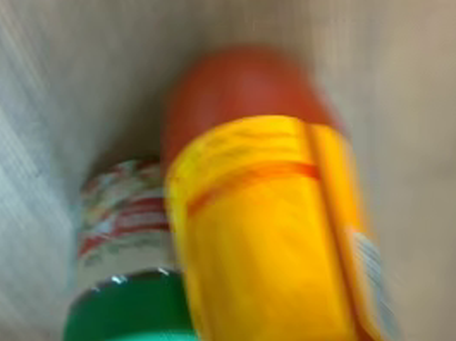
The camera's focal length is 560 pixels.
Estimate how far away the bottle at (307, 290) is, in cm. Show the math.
Real span: about 5.0 cm
Endpoints: (194, 318), (381, 272)
Apparent span = sqrt((381 - 194)^2 + (318 - 272)^2) = 193 px
Depth = focal length * real span / apparent span = 560 * 5.0 / 193 = 14.5 cm
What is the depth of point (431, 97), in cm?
23.4
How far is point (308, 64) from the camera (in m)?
0.21
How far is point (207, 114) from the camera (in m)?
0.17
